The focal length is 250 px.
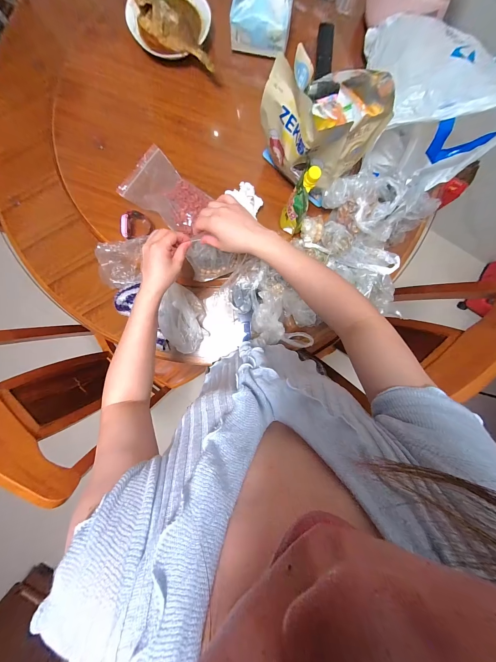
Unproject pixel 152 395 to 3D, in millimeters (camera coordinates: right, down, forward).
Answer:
(-362, 243, 933)

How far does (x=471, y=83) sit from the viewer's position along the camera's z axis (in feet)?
1.578

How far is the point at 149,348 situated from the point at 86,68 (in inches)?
31.73

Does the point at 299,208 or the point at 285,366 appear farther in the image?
the point at 299,208

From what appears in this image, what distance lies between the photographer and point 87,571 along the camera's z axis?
17.1cm

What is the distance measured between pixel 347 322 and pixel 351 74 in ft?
1.464

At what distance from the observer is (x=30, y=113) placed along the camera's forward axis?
636 millimetres

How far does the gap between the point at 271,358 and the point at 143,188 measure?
0.484 meters

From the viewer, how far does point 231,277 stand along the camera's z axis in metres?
0.582

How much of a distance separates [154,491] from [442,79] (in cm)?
84.8

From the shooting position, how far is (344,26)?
669 millimetres

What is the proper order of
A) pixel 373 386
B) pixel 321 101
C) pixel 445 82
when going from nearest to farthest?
pixel 373 386
pixel 321 101
pixel 445 82

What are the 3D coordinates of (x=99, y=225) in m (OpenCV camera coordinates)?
(-0.368, -0.260, 0.607)

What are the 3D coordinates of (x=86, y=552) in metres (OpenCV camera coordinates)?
(-0.118, 0.161, 0.179)

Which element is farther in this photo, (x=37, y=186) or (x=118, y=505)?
(x=37, y=186)

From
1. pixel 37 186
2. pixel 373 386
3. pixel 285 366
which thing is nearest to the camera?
pixel 373 386

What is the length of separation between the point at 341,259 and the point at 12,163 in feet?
2.937

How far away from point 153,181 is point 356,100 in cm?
43.5

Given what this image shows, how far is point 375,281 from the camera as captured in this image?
560 mm

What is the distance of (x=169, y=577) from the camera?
16.4 cm

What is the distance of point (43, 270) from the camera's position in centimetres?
66.4

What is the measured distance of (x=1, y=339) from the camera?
61.3 centimetres
